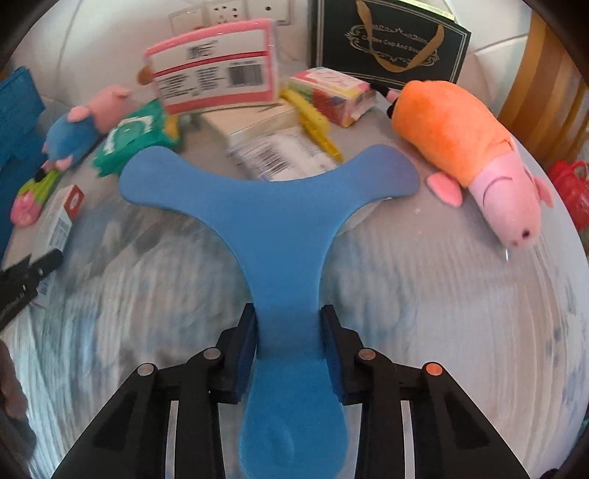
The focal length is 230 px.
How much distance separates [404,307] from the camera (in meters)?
0.129

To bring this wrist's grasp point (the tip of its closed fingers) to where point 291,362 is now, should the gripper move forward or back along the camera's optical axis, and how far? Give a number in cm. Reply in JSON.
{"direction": "back", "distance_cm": 3.0}

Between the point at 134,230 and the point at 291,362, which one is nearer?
the point at 291,362

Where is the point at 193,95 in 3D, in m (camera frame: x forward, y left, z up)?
(0.156, 0.088, 0.141)

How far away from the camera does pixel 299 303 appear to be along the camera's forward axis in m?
0.111

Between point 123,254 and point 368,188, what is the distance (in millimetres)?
199

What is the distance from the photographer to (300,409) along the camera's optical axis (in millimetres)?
89

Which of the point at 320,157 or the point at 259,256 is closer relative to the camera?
the point at 259,256

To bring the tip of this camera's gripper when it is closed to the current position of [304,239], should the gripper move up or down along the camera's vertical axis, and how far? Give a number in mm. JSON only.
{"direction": "up", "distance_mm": 43}

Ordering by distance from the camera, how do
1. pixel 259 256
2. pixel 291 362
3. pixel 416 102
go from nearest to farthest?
pixel 291 362 < pixel 259 256 < pixel 416 102

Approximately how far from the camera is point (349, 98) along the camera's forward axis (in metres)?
0.187

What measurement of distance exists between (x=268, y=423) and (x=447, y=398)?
81 millimetres

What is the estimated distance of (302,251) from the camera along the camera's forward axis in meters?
0.123

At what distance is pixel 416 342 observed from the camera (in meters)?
0.118

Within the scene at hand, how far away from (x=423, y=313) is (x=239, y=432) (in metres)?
0.136

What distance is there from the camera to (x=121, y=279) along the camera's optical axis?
14.1 cm

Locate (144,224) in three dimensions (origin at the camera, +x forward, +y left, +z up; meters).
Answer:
(0.164, 0.125, 0.023)

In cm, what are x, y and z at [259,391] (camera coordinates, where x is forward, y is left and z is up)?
(9.3, 1.5, -6.7)

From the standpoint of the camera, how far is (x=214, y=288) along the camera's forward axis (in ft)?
0.454

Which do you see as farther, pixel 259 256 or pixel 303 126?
pixel 303 126

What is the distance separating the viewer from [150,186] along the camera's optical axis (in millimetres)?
143

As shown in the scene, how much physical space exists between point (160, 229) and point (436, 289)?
0.699 feet

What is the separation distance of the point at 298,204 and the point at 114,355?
6.71 inches

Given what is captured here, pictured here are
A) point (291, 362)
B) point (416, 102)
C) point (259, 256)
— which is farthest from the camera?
point (416, 102)

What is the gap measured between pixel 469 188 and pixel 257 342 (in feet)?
0.697

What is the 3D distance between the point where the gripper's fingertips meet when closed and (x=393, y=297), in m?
0.065

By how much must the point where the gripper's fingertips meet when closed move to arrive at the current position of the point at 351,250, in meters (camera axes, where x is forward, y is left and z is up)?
(0.020, -0.040, 0.037)
